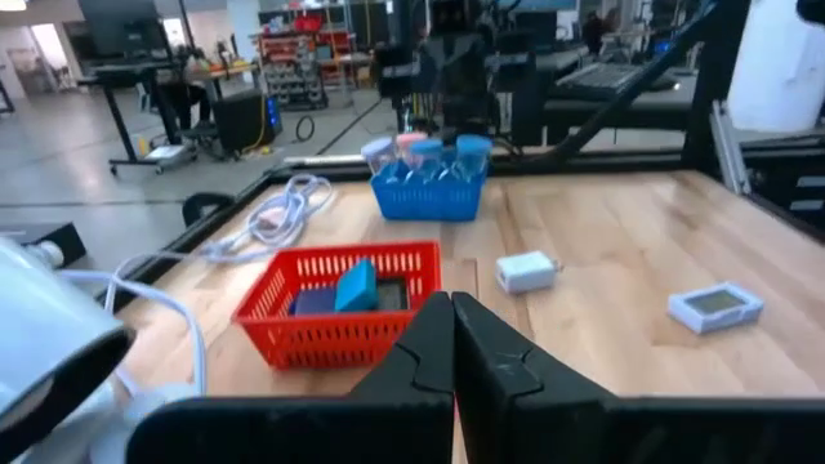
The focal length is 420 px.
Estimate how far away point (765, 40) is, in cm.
324.7
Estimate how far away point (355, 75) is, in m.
4.905
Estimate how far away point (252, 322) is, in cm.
29.5
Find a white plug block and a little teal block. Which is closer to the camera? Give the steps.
White plug block: at (525, 271), depth ≈ 39.5 cm
Little teal block: at (356, 291), depth ≈ 33.4 cm
Depths: 33.4 < 39.5
Answer: little teal block
